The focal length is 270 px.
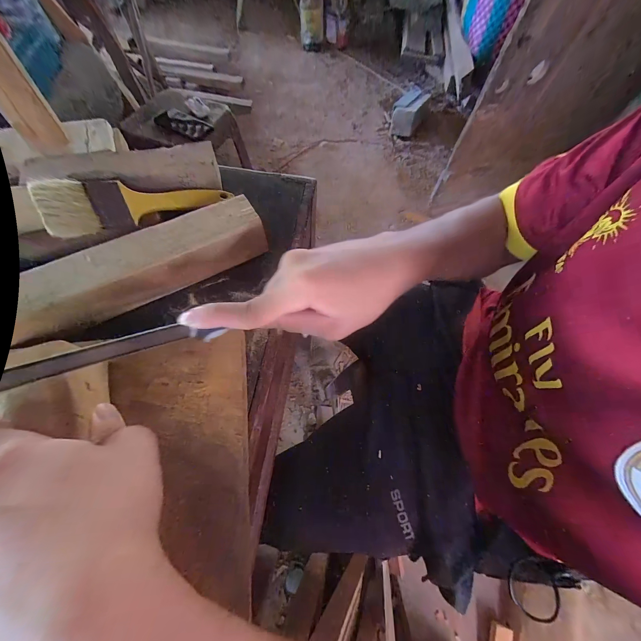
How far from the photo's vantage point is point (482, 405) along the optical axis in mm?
327

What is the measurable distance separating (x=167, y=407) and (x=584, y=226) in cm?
38.0

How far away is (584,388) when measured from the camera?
0.615 feet

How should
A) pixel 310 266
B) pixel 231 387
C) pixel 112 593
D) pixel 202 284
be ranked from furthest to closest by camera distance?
pixel 202 284
pixel 231 387
pixel 310 266
pixel 112 593

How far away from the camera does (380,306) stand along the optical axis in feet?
0.676

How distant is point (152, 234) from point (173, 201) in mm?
61

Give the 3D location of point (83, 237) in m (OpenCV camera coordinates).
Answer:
(-0.213, -0.075, 0.244)

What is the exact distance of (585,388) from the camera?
18.6 centimetres

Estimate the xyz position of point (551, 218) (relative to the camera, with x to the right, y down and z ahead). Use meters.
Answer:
(0.222, -0.097, 0.261)

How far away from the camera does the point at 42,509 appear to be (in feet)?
0.378

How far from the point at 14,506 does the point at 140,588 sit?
0.063m

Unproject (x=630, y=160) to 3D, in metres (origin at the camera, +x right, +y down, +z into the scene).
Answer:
(0.237, -0.122, 0.208)

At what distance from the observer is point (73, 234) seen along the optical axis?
0.240 meters

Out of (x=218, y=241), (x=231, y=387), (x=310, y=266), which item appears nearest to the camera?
(x=310, y=266)

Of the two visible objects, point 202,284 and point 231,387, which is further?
point 202,284

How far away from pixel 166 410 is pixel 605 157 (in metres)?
0.407

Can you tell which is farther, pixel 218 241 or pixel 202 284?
pixel 202 284

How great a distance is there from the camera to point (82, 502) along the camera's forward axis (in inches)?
4.75

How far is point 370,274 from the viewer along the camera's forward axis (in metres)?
0.203

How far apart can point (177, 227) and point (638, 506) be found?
381mm

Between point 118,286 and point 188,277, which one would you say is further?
point 188,277

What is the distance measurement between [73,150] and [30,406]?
30.6 centimetres

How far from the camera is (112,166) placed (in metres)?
0.293
